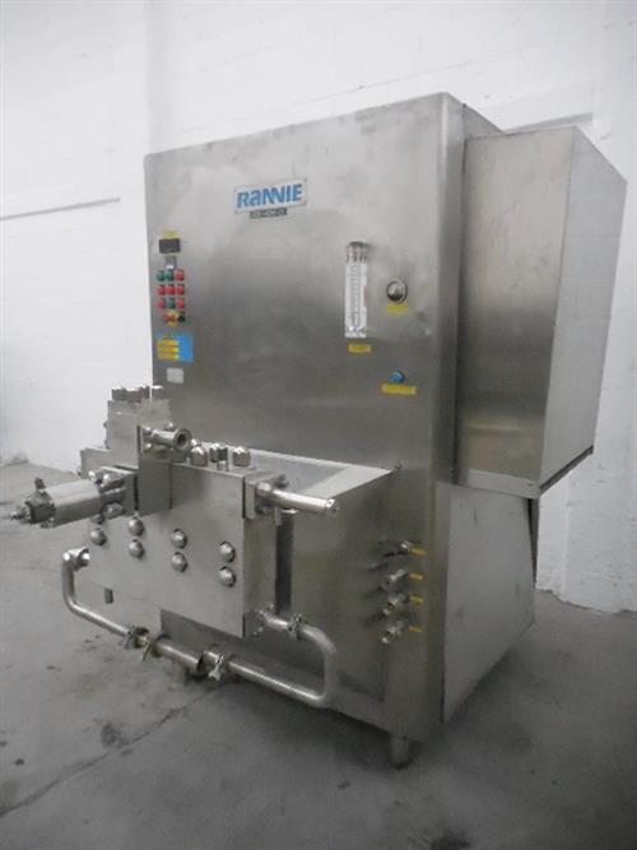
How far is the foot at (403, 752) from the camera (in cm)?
183.3
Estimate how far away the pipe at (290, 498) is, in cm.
119.4
